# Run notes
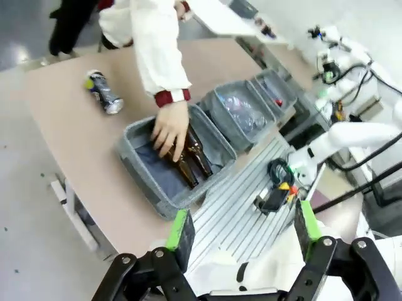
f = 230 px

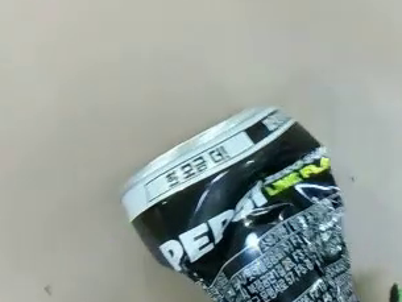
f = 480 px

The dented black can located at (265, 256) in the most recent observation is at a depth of 11.9 cm.
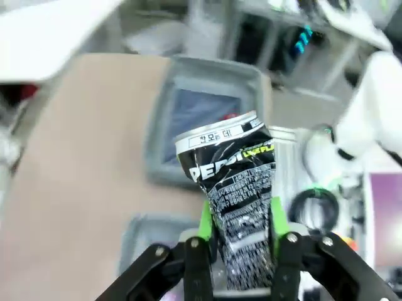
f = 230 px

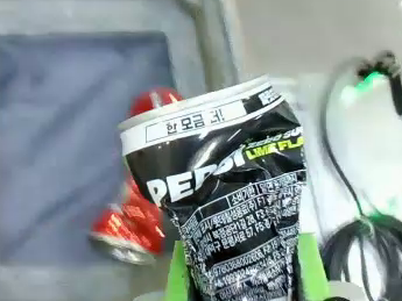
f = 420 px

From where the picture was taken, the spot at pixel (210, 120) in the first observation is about 66.9 cm away.
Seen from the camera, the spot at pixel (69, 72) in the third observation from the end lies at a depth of 17.3 cm.
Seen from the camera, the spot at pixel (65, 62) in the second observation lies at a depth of 17.4 cm.
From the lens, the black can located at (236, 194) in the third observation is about 11.6 cm away.
